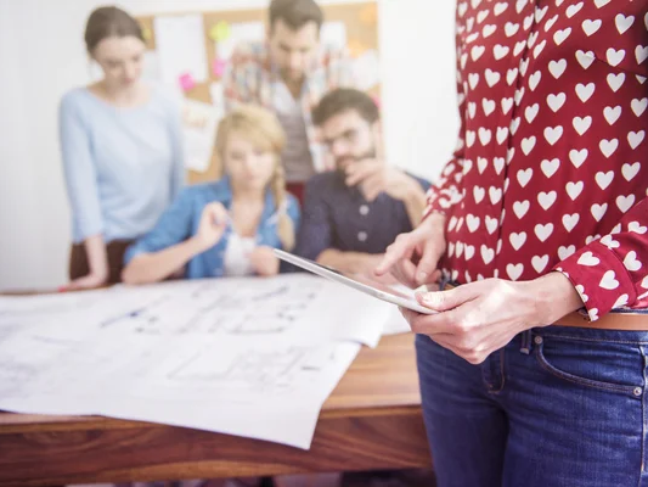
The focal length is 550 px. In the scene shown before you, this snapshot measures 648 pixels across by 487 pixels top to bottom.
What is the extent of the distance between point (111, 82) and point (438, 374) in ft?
3.97

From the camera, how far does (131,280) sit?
1.51 metres

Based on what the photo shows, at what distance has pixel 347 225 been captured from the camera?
4.71 ft

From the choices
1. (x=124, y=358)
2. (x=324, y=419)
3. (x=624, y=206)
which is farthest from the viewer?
(x=124, y=358)

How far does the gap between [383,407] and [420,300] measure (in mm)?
411

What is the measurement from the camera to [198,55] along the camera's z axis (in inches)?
56.6

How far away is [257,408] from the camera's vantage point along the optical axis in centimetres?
83

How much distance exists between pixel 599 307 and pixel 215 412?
0.57 metres

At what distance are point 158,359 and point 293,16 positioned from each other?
892mm

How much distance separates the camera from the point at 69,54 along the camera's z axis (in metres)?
1.45

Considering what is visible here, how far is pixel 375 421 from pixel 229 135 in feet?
2.91

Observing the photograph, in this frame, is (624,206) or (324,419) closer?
(624,206)

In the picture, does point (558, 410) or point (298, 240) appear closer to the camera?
point (558, 410)

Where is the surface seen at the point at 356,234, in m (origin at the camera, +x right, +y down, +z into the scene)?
(0.09, -0.02, 1.43)

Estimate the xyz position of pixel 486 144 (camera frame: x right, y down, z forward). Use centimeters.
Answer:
(18, -11, 61)

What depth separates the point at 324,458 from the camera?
32.9 inches

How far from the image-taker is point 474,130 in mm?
642

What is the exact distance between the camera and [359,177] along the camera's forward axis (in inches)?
56.4

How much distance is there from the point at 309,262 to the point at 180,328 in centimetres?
74

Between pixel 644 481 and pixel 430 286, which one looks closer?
pixel 644 481

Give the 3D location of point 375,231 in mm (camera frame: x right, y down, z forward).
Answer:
(132, -30, 1423)

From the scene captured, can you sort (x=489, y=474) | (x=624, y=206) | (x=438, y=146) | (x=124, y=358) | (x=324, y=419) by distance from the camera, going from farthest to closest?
(x=438, y=146) → (x=124, y=358) → (x=324, y=419) → (x=489, y=474) → (x=624, y=206)

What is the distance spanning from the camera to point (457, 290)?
48 cm
